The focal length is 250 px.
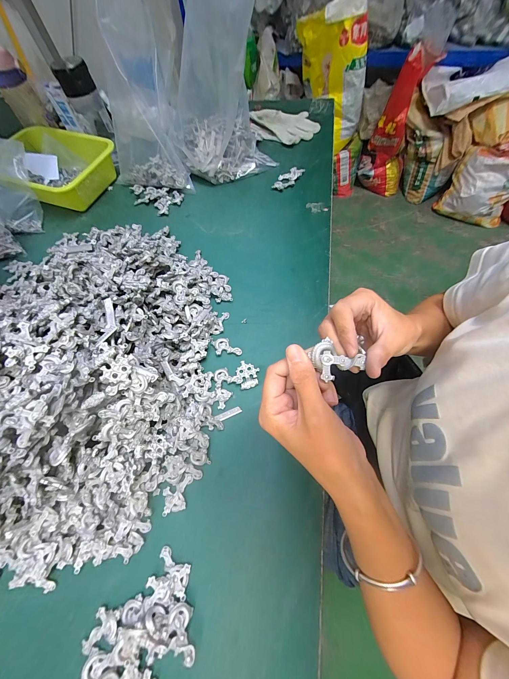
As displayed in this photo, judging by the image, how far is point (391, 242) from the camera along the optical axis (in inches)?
58.59

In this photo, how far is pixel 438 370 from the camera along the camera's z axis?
25.4 cm

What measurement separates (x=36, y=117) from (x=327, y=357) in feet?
3.399

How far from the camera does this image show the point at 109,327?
33.1 centimetres

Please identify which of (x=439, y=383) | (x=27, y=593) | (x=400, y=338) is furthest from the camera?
(x=27, y=593)

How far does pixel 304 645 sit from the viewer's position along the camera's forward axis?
26.1 centimetres

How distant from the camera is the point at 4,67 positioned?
0.606 metres

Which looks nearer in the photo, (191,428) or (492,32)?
(191,428)

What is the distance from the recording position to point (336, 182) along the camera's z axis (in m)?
1.632

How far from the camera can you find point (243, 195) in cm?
56.6

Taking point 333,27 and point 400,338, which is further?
point 333,27

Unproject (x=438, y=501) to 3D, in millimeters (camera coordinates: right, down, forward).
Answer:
(155, 137, 213)

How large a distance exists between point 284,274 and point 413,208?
1.698 metres

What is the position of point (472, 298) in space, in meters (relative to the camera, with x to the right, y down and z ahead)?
(0.239, -0.045, 0.277)

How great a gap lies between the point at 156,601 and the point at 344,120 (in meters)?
1.997

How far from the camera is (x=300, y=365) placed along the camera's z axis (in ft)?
0.620

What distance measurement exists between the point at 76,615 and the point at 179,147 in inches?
31.88

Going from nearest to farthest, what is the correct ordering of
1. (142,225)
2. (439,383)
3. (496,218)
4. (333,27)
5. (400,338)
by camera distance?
1. (400,338)
2. (439,383)
3. (142,225)
4. (333,27)
5. (496,218)

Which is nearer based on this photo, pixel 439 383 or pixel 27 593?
pixel 439 383

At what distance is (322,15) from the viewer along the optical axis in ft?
3.684

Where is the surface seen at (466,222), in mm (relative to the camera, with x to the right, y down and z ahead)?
(1292, -712, 1535)

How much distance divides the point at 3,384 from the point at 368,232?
1746 millimetres

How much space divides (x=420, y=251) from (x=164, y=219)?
56.91 inches
